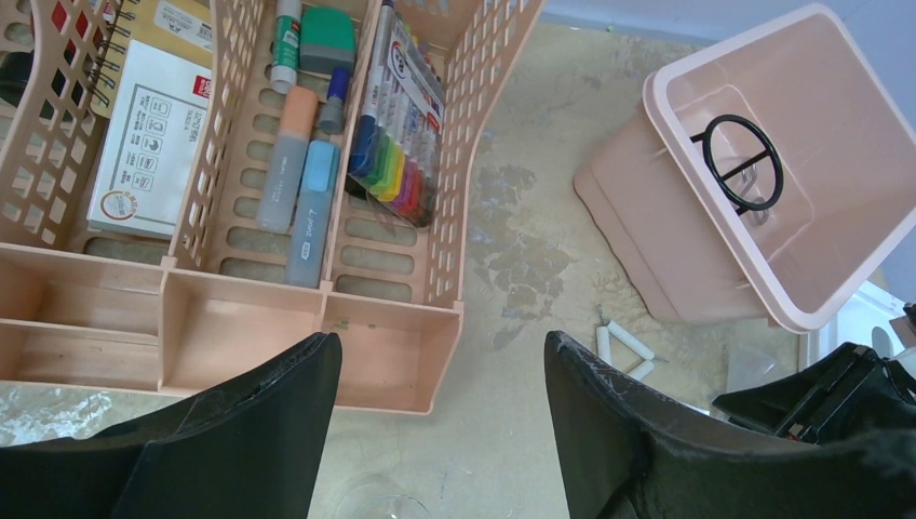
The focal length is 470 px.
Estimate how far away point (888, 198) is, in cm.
45.8
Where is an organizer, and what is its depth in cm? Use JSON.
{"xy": [163, 327], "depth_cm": 24.3}
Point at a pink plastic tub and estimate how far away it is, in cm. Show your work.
Position in the image: (716, 265)
Endpoints: (682, 59), (836, 311)
Apparent size = sqrt((836 - 682)^2 + (311 - 59)^2) = 295 px
Actual size ≈ 21.1 cm
Distance = focal length * actual size / apparent size = 470 * 21.1 / 295 = 33.6 cm
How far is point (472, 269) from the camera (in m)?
0.395
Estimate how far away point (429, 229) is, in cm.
38.3
